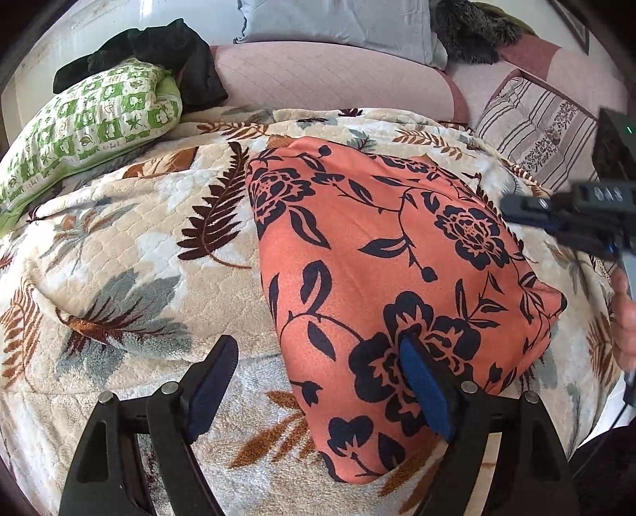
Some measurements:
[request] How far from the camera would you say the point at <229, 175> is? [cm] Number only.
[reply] 27.9
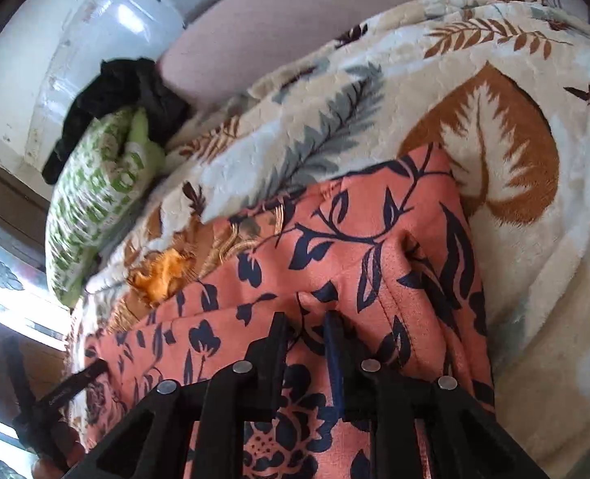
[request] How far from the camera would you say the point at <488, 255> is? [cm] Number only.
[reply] 9.1
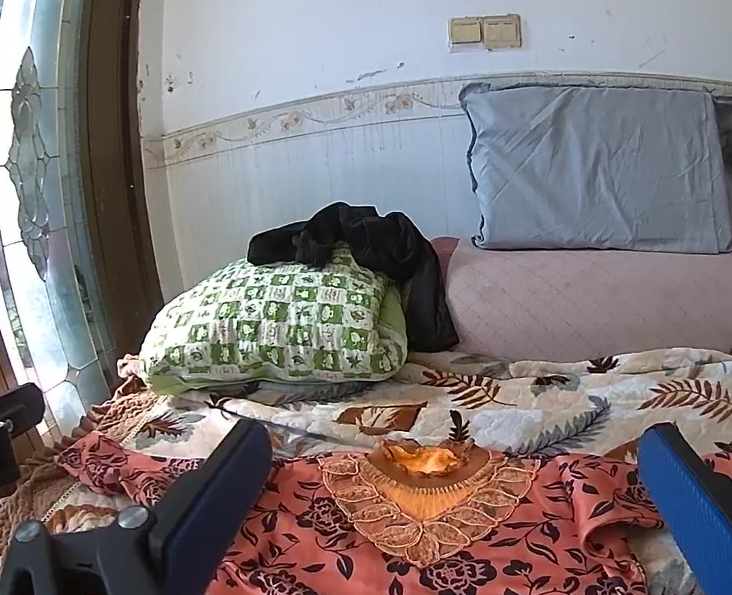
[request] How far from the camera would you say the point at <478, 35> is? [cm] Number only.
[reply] 90.0
